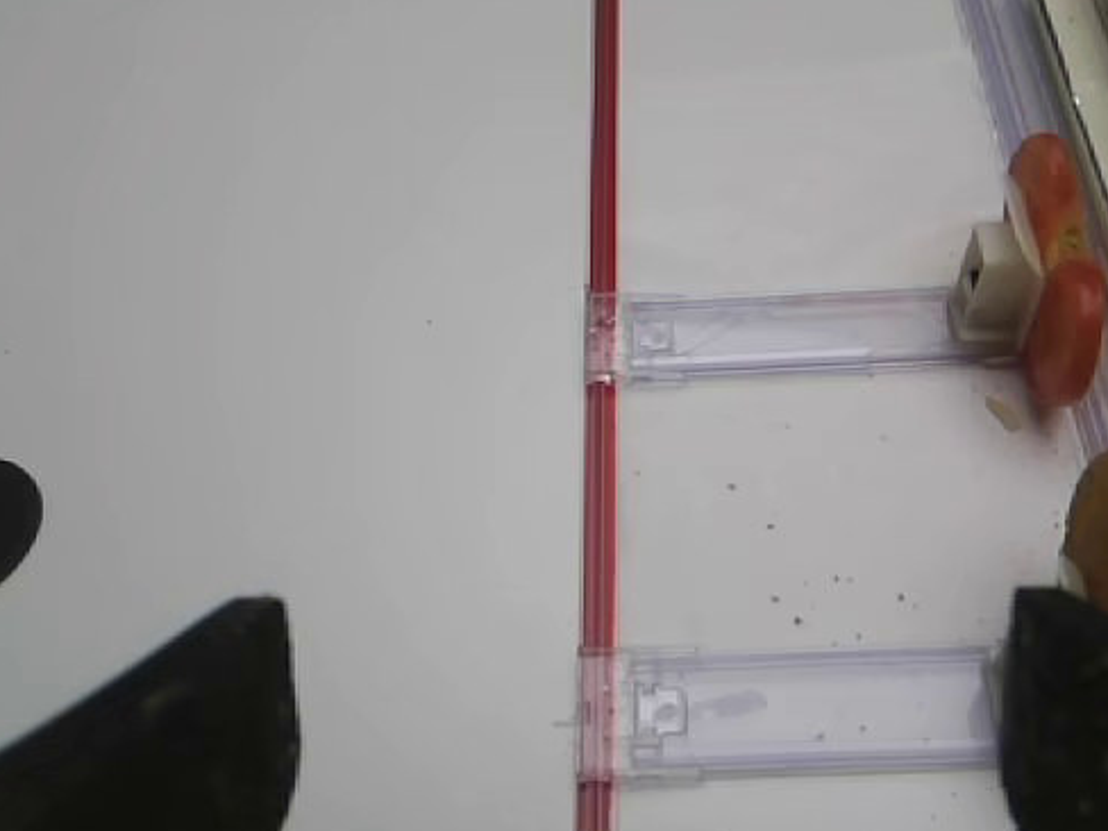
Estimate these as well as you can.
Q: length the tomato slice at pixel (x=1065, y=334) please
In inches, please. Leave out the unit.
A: 1.9
